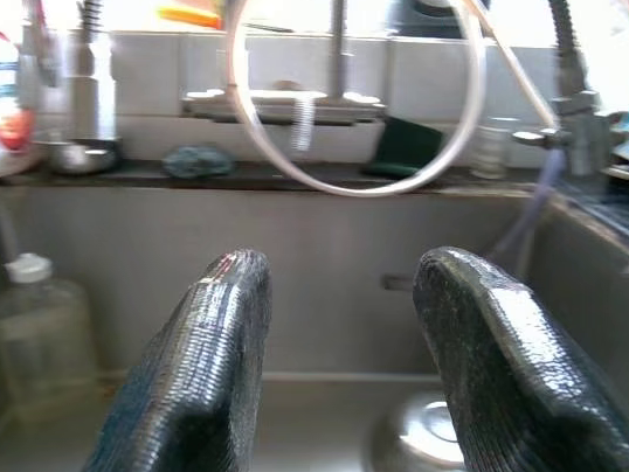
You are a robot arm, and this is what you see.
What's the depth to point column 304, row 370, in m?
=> 0.518 m
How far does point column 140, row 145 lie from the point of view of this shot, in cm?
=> 47.4 cm
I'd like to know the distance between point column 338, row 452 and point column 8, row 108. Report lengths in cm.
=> 43.9 cm
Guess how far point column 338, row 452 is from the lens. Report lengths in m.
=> 0.437 m
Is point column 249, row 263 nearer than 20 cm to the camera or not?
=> Yes
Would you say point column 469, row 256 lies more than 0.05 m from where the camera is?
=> Yes
